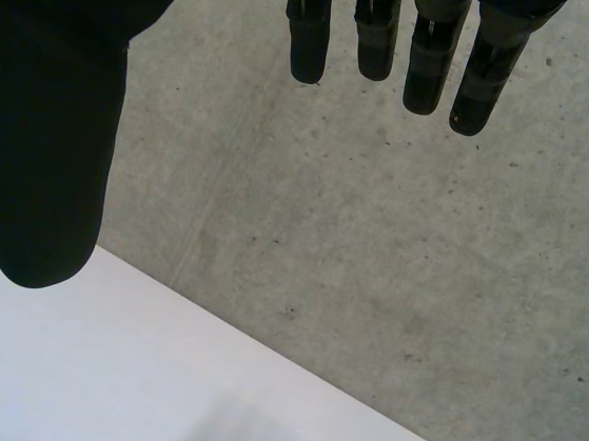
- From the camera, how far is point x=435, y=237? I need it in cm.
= 64.1
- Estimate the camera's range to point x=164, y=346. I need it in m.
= 0.558
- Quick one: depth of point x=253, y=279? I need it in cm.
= 70.3
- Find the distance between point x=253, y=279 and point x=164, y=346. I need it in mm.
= 193
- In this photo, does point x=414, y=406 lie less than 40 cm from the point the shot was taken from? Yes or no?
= no
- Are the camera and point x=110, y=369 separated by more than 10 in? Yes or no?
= yes
